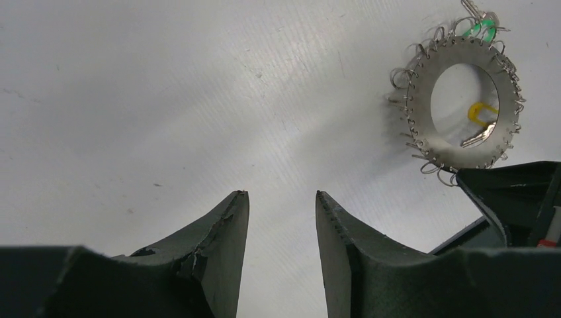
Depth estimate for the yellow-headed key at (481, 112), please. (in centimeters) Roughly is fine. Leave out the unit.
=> 32
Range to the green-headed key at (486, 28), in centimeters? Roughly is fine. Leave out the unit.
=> 29
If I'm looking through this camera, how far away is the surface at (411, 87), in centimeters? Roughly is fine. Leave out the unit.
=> 29
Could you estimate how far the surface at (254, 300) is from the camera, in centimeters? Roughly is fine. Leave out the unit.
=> 33
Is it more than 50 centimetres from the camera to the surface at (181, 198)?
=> no
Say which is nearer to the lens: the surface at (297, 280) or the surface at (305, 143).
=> surface at (305, 143)
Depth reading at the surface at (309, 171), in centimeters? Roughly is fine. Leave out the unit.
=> 30
